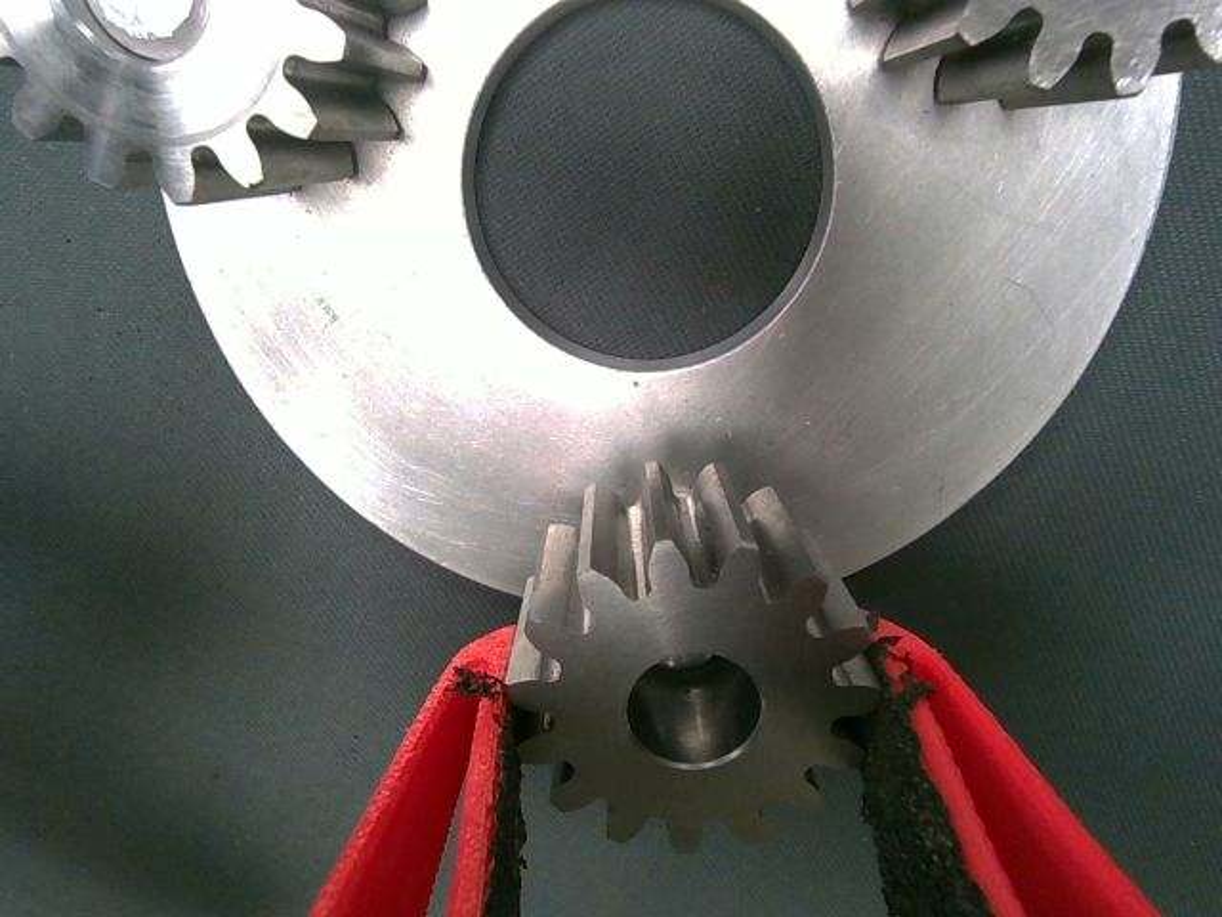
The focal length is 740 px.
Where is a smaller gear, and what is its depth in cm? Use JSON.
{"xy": [634, 667], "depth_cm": 7.7}
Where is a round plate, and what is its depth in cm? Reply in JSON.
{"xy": [948, 306], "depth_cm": 10.7}
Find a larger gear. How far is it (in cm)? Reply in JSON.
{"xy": [218, 100], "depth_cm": 7.5}
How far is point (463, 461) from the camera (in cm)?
11.8
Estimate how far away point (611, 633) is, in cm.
7.6
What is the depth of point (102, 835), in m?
0.17
